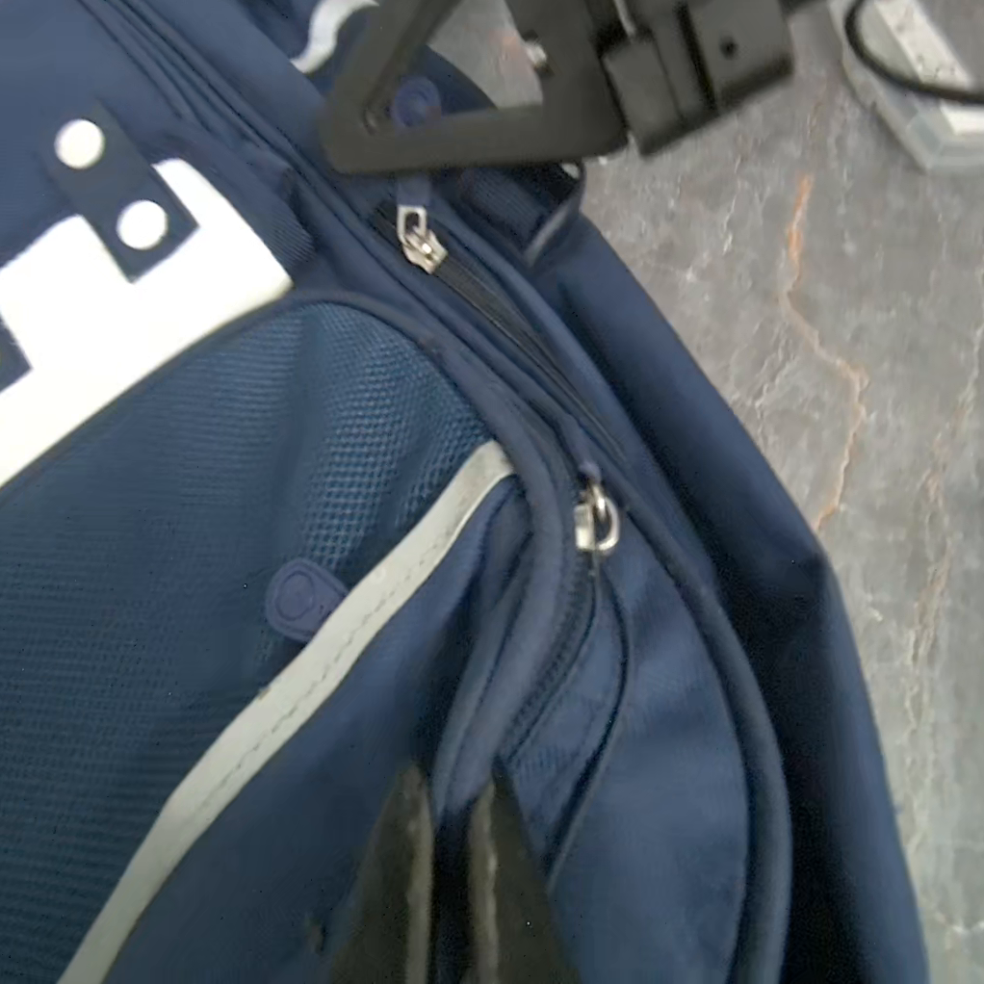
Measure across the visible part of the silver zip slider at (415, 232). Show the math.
True span ≈ 2.0 cm
Edges: (401, 204), (435, 271)
Span in pixels = √((435 − 401)² + (271 − 204)²) = 75 px
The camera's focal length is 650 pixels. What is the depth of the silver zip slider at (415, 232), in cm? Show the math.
Distance = focal length × true span / span in pixels = 650 × 2.0 / 75 = 17.3 cm
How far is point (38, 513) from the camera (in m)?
0.16
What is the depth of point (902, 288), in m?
0.29
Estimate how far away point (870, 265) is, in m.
0.29
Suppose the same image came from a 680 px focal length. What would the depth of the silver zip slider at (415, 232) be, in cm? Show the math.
Distance = focal length × true span / span in pixels = 680 × 2.0 / 75 = 18.1 cm
